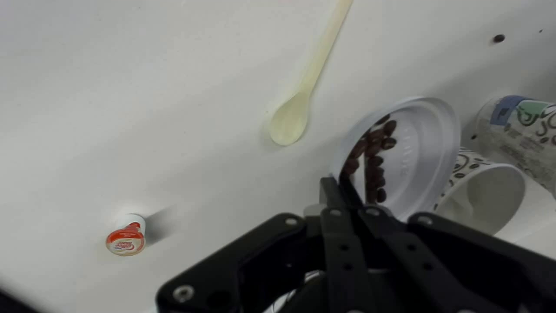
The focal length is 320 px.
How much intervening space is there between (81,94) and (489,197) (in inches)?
14.26

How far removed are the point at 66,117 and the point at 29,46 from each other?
57 mm

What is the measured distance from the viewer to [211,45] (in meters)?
0.26

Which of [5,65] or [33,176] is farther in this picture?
[33,176]

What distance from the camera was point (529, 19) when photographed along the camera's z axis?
1.063ft

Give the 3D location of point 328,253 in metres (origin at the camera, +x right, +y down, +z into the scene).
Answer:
(0.015, 0.028, 0.095)

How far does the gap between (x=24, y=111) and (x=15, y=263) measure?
16.6 centimetres

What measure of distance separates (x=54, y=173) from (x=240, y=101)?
6.92 inches

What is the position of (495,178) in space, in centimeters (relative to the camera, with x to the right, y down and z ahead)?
(18.6, 1.7, 27.6)

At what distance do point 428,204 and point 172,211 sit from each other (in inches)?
9.55

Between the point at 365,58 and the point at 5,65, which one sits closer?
the point at 5,65

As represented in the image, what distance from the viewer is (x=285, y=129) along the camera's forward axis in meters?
0.31

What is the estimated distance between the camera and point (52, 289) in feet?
1.13

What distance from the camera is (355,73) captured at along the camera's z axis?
1.003ft

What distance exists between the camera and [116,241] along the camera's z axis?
29.3cm

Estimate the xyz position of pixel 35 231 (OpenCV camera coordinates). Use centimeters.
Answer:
(-23.2, 6.9, 30.4)

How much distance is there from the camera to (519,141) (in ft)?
1.04

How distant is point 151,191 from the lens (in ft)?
1.03

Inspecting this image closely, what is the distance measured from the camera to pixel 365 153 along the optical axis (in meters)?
0.18

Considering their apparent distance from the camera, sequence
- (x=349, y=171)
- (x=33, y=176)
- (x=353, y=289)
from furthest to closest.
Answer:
(x=33, y=176)
(x=349, y=171)
(x=353, y=289)

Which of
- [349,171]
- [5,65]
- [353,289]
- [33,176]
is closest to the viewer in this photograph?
[353,289]

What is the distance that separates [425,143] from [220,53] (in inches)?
6.92
